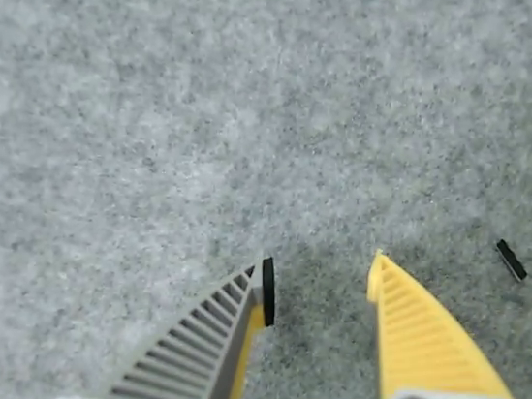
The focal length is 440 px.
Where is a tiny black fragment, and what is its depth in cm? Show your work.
Position in the image: (512, 260)
Edge pixels: (497, 241), (524, 279)
Apparent span = √((524 − 497)² + (279 − 241)²) = 47 px
Real span ≈ 1.4 cm
Distance = focal length × real span / apparent span = 440 × 1.4 / 47 = 13.1 cm
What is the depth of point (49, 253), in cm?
13.8
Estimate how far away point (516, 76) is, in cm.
13.4
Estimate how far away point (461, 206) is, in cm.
13.5
